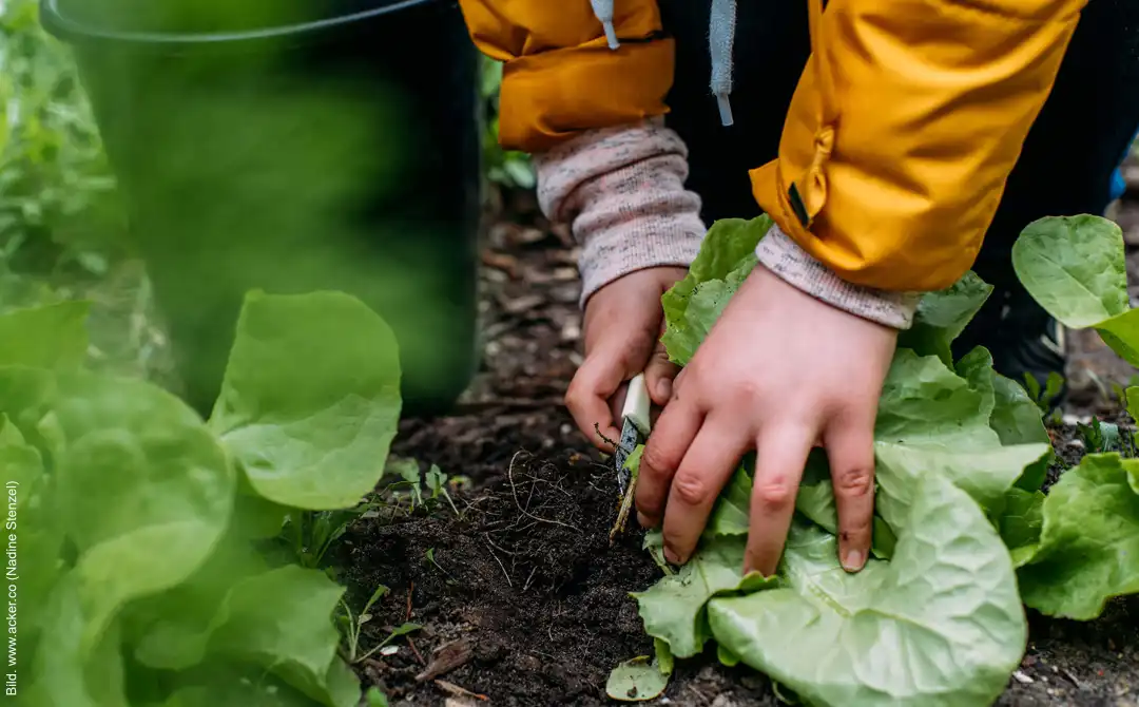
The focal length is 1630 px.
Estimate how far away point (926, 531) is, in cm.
70.3
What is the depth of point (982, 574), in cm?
68.1
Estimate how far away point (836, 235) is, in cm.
75.0
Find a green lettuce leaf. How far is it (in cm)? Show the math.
Location: (133, 490)
Endpoints: (124, 380), (142, 594)
Apparent size = sqrt((142 - 124)^2 + (594 - 380)^2) = 215 px
True size ≈ 8.5 cm
Depth = focal length * true size / apparent size = 1630 * 8.5 / 215 = 64.4 cm
